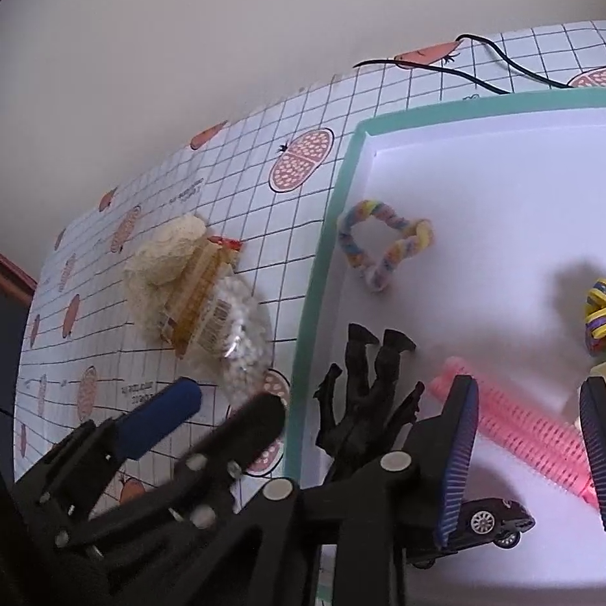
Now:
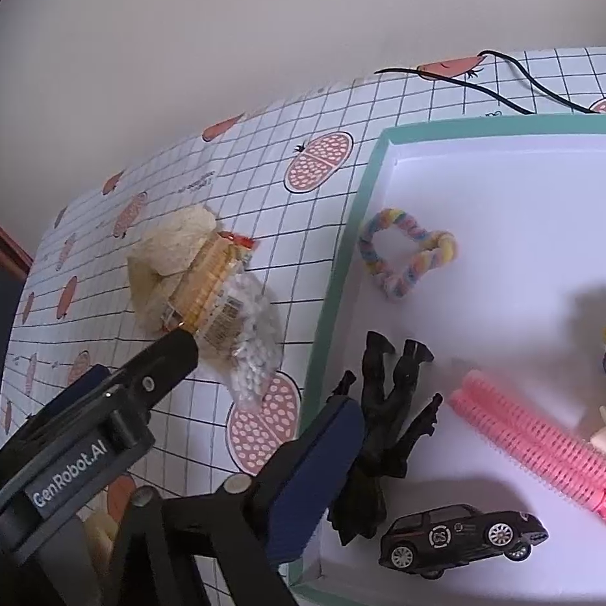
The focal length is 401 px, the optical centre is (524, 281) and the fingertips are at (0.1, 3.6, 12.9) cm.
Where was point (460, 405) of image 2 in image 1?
[440, 392]
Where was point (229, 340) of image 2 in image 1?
[220, 343]
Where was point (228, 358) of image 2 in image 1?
[221, 360]
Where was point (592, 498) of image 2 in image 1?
[575, 483]
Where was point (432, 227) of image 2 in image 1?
[411, 215]
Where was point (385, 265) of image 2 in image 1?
[365, 257]
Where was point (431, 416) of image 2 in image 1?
[413, 404]
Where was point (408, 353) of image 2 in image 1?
[388, 343]
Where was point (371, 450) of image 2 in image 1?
[356, 442]
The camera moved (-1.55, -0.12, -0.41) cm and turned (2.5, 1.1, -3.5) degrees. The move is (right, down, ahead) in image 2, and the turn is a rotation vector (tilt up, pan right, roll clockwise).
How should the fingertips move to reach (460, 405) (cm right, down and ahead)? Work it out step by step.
Same point in image 1: (440, 392)
Lens distortion: small
With the camera's turn undone = (440, 392) rotated by (-2.5, -1.1, 3.5) degrees = (424, 406)
Parallax in x = 424 - 460 = -36 px
Pixels from centre = 424 - 524 = -100 px
Depth = (focal length × move right - pixels from centre × move ahead) / parallax = (401 × (-1.55) - (-100) × (-0.41)) / (-36) = (-621.55 - 41) / (-36) = -662.55 / (-36) = 18.4 cm
Right of the camera ≈ -3.1 cm
Down from the camera ≈ 6.0 cm
Offset = (right, down, depth) - fingertips = (-3.1, 6.0, 18.4) - (0.1, 3.6, 12.9) = (-3.2, 2.4, 5.5) cm
If I closed now, would that point be between the fingertips? no
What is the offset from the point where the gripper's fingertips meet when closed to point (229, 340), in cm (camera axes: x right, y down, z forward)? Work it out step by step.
Same point in image 1: (220, 343)
Lens distortion: too large to triangulate
Depth ≈ 18.2 cm
Right of the camera ≈ -17.0 cm
Down from the camera ≈ 3.4 cm
Offset = (right, down, depth) - fingertips = (-17.0, 3.4, 18.2) - (0.1, 3.6, 12.9) = (-17.1, -0.2, 5.3) cm
If I closed now, would that point be between the fingertips? no
